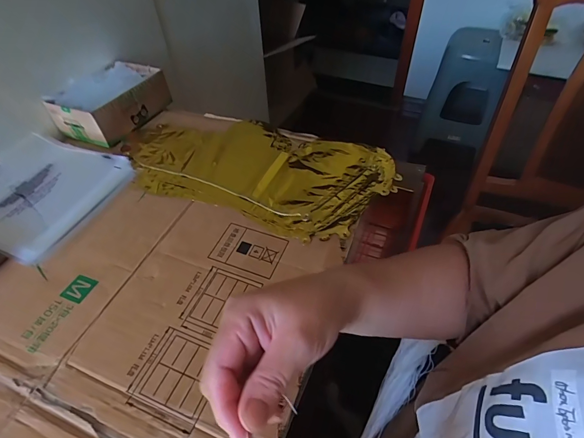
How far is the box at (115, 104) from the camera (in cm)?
65.6
